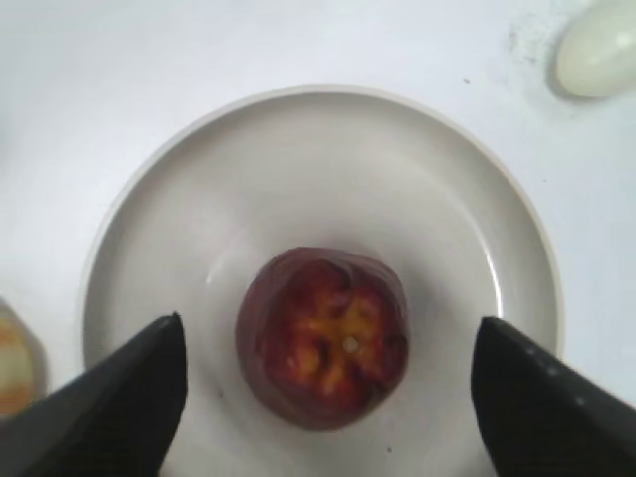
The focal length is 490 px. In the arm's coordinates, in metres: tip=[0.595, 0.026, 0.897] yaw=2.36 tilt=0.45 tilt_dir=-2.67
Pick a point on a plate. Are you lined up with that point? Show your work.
Plate: pixel (318, 149)
Going straight down, the gripper lands at: (282, 295)
Error right in the image ≈ 0.017 m
Error up in the image ≈ 0.078 m
Image right, in the arm's axes = (cos(yaw), sin(yaw)) = (cos(2.36), sin(2.36)) = (-0.710, 0.704)
Image up, in the arm's axes = (-sin(yaw), cos(yaw)) = (-0.704, -0.710)
Move = error right × image right + error up × image up = 0.017 × (-0.710, 0.704) + 0.078 × (-0.704, -0.710) = (-0.067, -0.043) m
Goal = tip + move = (0.595, 0.026) + (-0.067, -0.043) = (0.528, -0.017) m
Distance to move = √((-0.067)² + (-0.043)²) = 0.080 m
Lined up (within 0.02 m)? 0.080 ≥ 0.02, so no
